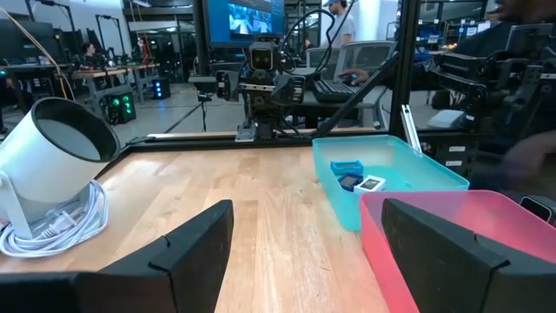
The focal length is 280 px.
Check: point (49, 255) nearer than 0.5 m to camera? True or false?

true

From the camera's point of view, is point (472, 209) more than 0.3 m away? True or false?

true

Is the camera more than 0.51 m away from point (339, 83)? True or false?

true

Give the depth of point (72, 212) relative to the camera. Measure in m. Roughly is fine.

0.40 m

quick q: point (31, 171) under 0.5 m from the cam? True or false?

true

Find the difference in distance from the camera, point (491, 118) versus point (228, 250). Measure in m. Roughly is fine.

0.67 m

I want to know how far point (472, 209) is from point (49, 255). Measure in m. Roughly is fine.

0.57 m

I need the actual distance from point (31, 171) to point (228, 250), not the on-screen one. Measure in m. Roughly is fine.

0.36 m

